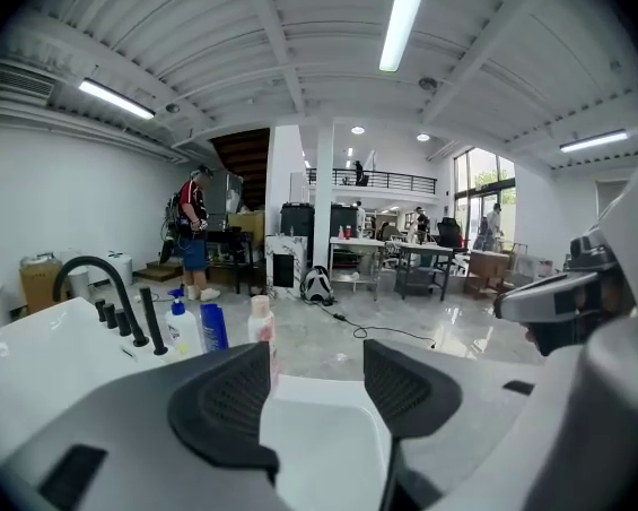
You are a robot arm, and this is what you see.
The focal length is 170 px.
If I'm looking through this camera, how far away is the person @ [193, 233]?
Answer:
The depth is 1684 millimetres.
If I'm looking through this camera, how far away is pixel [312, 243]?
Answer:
The depth is 2918 millimetres.
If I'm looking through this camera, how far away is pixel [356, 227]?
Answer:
The depth is 2794 millimetres.
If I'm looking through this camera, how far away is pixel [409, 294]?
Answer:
The depth is 2502 millimetres.
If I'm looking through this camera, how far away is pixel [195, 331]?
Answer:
The depth is 336 millimetres.
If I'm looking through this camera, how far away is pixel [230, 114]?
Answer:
The depth is 2300 millimetres.
